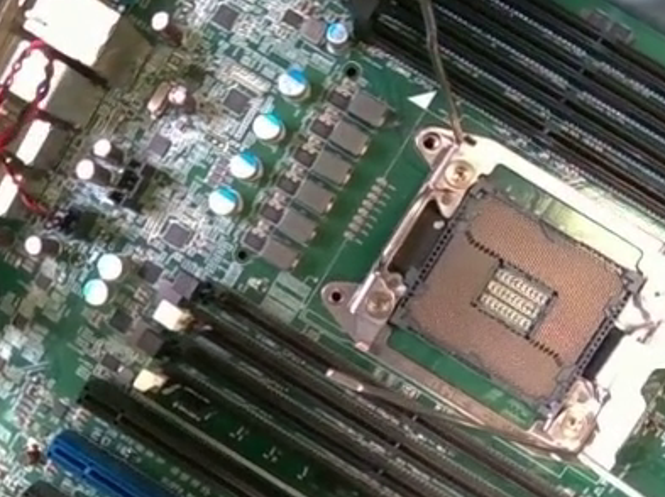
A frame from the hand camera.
> Can the hand, opened 10cm, get around the bare CPU socket?
a: No
b: Yes
b
> What distance separates the bare CPU socket from the camera?
a: 11.4cm
b: 20.8cm
b
